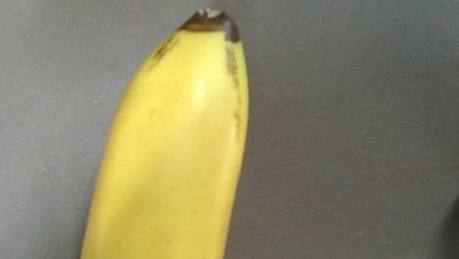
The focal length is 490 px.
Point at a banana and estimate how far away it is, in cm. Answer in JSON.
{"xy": [163, 199], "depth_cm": 11.1}
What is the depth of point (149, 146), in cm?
11.1
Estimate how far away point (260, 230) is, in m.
0.167
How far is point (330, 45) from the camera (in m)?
0.157
